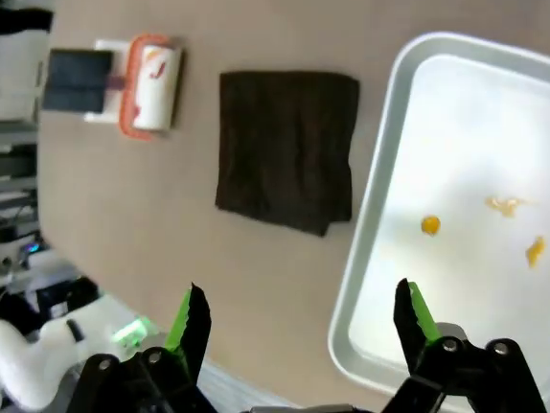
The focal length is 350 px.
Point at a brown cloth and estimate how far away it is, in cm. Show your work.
Pixel: (288, 121)
Edge pixels: (283, 225), (290, 71)
Size in the image = √((290 - 283)² + (225 - 71)²) = 154 px
True size ≈ 16.7 cm
Depth = focal length × true size / size in the image = 350 × 16.7 / 154 = 38.0 cm
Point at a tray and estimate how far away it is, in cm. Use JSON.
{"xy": [486, 137], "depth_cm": 28.2}
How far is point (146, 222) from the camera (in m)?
0.508
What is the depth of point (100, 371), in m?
0.082
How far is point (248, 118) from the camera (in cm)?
39.0
